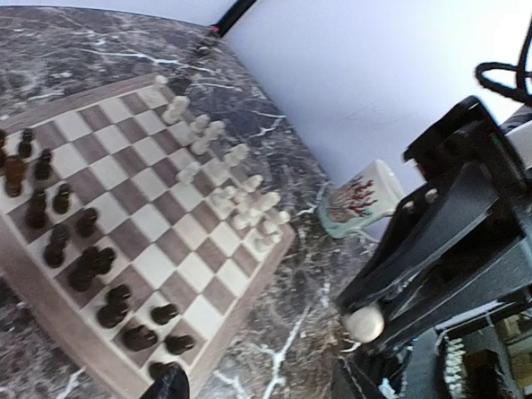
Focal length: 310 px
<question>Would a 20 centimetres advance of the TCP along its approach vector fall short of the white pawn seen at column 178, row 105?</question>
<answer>Yes</answer>
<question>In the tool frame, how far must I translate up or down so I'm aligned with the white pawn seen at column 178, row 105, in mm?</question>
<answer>70 up</answer>
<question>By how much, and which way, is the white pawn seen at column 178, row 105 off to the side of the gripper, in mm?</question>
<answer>88 to the left</answer>
